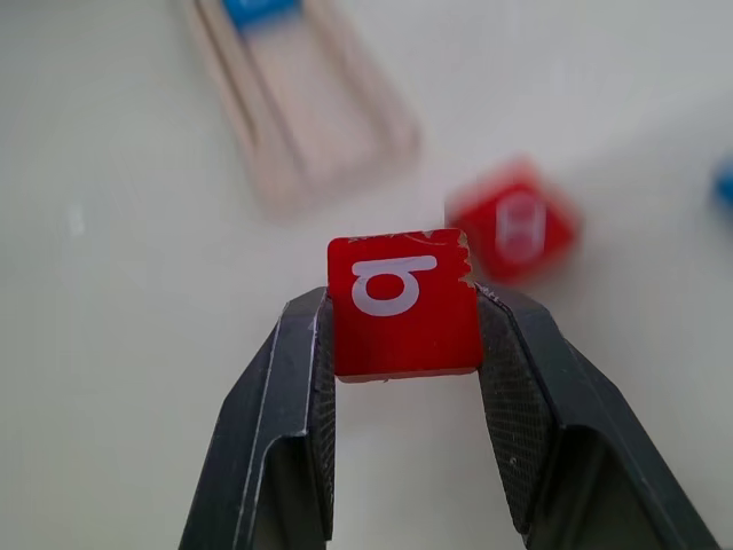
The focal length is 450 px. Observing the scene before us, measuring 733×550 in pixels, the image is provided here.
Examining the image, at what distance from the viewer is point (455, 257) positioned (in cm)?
10.0

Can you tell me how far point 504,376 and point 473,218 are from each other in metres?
0.07

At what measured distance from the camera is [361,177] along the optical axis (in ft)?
0.51

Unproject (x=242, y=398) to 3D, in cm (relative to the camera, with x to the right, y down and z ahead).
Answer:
(-1.7, 1.8, 6.5)

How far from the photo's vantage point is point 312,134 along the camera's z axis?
0.536ft

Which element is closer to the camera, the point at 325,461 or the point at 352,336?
the point at 325,461

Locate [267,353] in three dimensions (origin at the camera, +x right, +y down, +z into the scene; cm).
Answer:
(-1.5, 1.2, 7.1)

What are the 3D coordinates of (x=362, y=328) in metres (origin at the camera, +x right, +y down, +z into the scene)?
(0.000, 0.011, 0.096)

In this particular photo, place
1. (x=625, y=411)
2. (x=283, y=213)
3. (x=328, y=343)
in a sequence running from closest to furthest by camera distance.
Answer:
1. (x=625, y=411)
2. (x=328, y=343)
3. (x=283, y=213)

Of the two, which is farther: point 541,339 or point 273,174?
point 273,174

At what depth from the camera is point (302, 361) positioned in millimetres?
69

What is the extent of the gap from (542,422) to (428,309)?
39 millimetres

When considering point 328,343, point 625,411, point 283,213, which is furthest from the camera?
point 283,213

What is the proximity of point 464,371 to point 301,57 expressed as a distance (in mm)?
145

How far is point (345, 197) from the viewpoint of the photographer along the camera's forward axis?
15.3 cm

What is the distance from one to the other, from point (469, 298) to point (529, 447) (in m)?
0.04

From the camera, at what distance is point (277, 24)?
19.1 centimetres

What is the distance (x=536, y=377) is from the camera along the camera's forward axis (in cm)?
6.4

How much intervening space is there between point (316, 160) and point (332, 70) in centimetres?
4.4

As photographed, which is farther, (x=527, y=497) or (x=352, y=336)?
(x=352, y=336)

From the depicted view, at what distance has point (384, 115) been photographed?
16.5cm

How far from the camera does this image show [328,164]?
157 mm

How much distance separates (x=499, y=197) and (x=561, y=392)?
0.08 m
